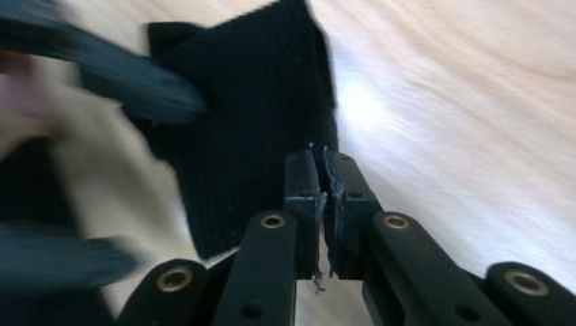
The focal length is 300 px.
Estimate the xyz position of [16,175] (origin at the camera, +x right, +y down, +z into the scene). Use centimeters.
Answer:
(-14.1, 0.6, 15.2)

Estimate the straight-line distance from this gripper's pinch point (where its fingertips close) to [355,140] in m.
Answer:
0.03

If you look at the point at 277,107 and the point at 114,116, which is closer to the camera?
the point at 277,107

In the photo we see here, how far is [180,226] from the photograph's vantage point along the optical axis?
13.2 centimetres

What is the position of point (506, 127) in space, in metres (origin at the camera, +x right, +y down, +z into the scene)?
(0.088, -0.015, 0.117)

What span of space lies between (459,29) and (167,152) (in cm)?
14.0

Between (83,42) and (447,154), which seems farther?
(447,154)

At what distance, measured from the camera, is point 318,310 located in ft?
0.34

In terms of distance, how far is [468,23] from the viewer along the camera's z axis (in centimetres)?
13.4

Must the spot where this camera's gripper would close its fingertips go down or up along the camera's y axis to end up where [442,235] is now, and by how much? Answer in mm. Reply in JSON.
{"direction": "down", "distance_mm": 19}

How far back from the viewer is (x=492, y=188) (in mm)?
112

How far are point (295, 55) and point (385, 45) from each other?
52 millimetres

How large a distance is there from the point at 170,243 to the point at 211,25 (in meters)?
0.12

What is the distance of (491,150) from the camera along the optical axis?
0.12 m

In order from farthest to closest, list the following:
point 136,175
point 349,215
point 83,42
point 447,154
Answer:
point 136,175
point 447,154
point 83,42
point 349,215

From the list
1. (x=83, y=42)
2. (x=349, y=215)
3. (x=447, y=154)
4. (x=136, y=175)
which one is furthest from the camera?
(x=136, y=175)

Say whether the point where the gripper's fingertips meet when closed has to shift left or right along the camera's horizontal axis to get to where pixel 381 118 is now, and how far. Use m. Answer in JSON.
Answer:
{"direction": "right", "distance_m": 0.032}

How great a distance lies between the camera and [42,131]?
0.16 m

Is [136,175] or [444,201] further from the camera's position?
[136,175]

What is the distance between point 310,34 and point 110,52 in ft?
0.24

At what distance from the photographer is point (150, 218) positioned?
135 mm

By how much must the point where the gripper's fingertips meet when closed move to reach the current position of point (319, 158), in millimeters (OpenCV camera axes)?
(2, -10, -10)

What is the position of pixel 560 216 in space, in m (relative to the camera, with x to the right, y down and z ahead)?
(0.098, 0.019, 0.105)

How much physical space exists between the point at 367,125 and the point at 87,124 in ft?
0.47

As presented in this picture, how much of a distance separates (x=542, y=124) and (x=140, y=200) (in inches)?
6.87

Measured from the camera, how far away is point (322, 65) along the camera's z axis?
0.12m

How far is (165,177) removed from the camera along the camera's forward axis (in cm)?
14.0
